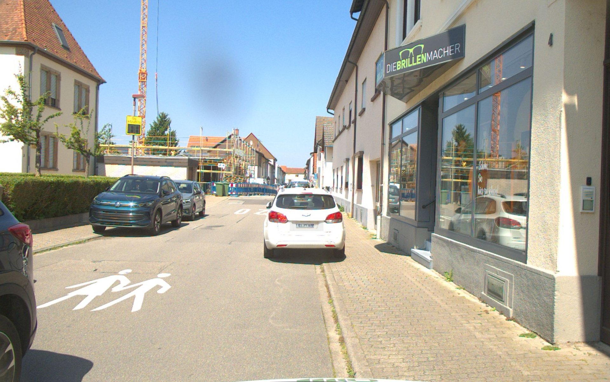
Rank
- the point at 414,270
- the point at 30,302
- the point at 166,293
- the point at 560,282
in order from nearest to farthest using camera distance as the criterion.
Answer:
the point at 30,302
the point at 560,282
the point at 166,293
the point at 414,270

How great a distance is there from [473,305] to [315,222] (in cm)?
444

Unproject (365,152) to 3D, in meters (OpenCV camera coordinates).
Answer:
(2.18, -1.30, 20.14)

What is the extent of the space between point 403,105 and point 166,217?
26.2 feet

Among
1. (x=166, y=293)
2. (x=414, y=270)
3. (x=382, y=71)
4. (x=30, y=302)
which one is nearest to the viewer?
(x=30, y=302)

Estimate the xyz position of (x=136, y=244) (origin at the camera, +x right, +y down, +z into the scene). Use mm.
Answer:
(-4295, 1340, 12690)

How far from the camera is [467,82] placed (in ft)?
29.5

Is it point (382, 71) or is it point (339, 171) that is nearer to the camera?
point (382, 71)

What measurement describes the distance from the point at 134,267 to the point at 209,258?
1.93m

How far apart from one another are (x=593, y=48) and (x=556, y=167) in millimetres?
1151

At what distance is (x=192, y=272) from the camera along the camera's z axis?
906 centimetres

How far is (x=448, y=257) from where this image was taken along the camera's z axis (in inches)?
341

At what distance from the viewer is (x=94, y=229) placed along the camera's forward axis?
14.8 meters

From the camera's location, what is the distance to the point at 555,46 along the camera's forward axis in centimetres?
527

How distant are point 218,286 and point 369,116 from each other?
41.6 feet

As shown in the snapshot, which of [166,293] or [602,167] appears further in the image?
[166,293]

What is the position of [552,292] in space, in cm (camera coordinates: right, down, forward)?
(243, 99, 515)

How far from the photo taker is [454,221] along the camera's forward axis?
372 inches

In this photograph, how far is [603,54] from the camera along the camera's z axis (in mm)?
5009

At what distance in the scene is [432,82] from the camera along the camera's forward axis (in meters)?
10.1

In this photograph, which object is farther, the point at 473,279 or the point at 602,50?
the point at 473,279

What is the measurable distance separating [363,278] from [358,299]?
1605mm

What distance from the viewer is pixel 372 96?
732 inches
